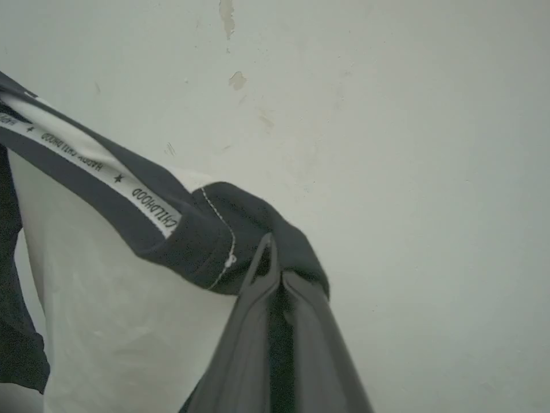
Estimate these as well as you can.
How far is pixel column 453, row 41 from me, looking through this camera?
about 10.3 inches
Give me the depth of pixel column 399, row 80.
about 11.1 inches
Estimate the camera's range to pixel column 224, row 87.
about 12.9 inches
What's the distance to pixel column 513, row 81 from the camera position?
about 10.0 inches
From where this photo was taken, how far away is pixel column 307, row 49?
about 11.3 inches
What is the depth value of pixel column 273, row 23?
about 11.6 inches
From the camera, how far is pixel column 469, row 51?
about 10.2 inches
